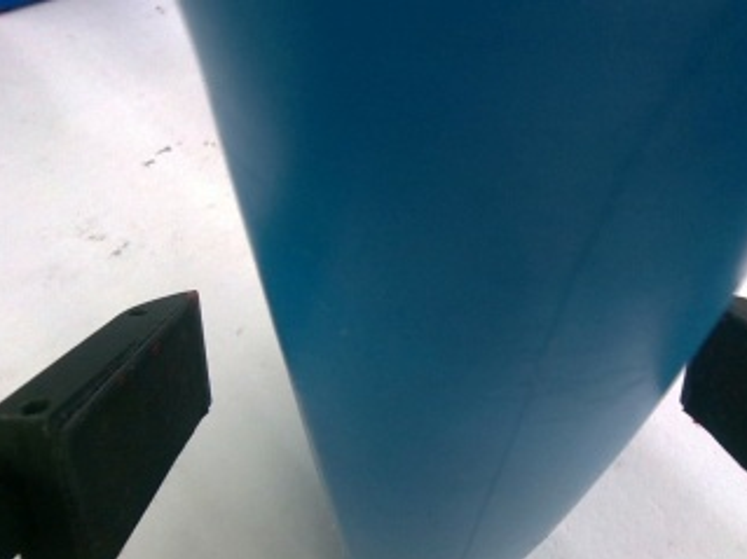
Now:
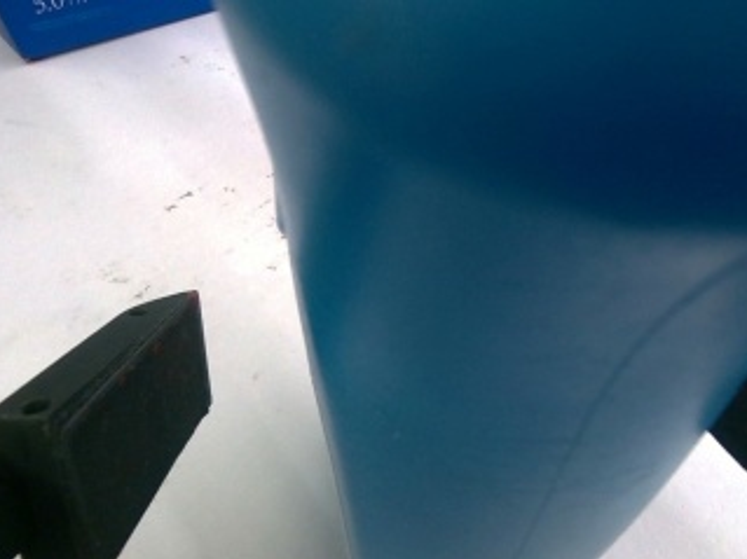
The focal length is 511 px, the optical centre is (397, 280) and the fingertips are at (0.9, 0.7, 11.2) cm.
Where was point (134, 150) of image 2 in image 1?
[108, 105]
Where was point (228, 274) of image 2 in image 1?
[209, 229]
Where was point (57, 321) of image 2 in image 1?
[32, 280]
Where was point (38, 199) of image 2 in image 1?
[9, 156]
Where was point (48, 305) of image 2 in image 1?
[22, 263]
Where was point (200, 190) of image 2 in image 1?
[178, 145]
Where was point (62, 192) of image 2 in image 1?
[33, 149]
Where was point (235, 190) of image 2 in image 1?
[215, 144]
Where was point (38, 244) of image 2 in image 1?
[10, 202]
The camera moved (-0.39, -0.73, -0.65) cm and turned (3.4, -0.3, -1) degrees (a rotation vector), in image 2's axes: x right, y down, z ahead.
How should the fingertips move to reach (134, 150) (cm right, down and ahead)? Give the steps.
Same point in image 1: (108, 105)
Lens distortion: small, but the point shifts too little to triangulate reliably
Depth ≈ 26.8 cm
Right of the camera = (x − centre x) × depth ÷ focal length = (134 − 397) × 26.8 ÷ 511 = -13.8 cm
Down from the camera = (y − centre y) × depth ÷ focal length = (150 − 280) × 26.8 ÷ 511 = -6.8 cm
Offset = (right, down, depth) − fingertips = (-13.8, -6.8, 26.8) − (0.9, 0.7, 11.2) = (-14.7, -7.5, 15.6) cm
Between the fingers? no
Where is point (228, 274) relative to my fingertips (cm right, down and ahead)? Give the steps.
Same point in image 1: (209, 229)
Lens distortion: small
Corrected for the turn = (209, 229) rotated by (-3.4, 0.3, 1) degrees = (213, 256)
Parallax in y = 256 − 274 = -18 px
Pixels from centre = 256 − 280 = -24 px
Depth = (focal length × move down − pixels from centre × move ahead) ÷ parallax = (511 × (-0.73) − (-24) × (-0.65)) ÷ (-18) = (-373.03 − 15.6) ÷ (-18) = -388.63 ÷ (-18) = 21.6 cm
Right of the camera = (x − centre x) × depth ÷ focal length = (228 − 397) × 21.6 ÷ 511 = -7.1 cm
Down from the camera = (y − centre y) × depth ÷ focal length = (274 − 280) × 21.6 ÷ 511 = -0.3 cm
Offset = (right, down, depth) − fingertips = (-7.1, -0.3, 21.6) − (0.9, 0.7, 11.2) = (-8.0, -1.0, 10.4) cm
Between the fingers? no
